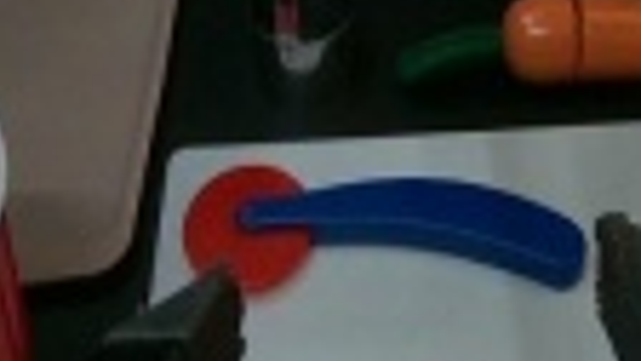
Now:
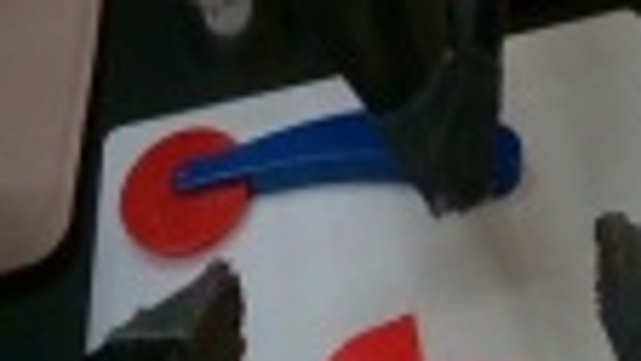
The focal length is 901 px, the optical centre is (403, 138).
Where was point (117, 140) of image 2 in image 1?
[182, 162]
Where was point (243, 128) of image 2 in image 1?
[310, 174]
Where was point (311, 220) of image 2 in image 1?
[373, 281]
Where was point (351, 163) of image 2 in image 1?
[418, 231]
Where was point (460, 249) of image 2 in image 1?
[520, 339]
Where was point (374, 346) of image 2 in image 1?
out of view
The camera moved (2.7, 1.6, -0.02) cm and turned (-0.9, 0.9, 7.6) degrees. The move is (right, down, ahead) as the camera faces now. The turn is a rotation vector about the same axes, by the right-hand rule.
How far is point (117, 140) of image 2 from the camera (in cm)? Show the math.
In image 1: (182, 162)
Lens distortion: small
Corrected for the turn = (182, 162) rotated by (0.9, -0.9, -7.6) degrees = (171, 178)
Shift in x = 171 − 117 = 54 px
Pixels from centre = 171 − 403 = -232 px
Depth = (focal length × move right − pixels from centre × move ahead) / shift = (901 × 2.7 − (-232) × (-0.02)) / 54 = (2432.7 − 4.64) / 54 = 2428.06 / 54 = 45.0 cm
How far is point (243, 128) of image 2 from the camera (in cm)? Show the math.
In image 1: (310, 174)
Lens distortion: small, but non-square pixels can throw off triangulation
Estimated depth ≈ 43.8 cm
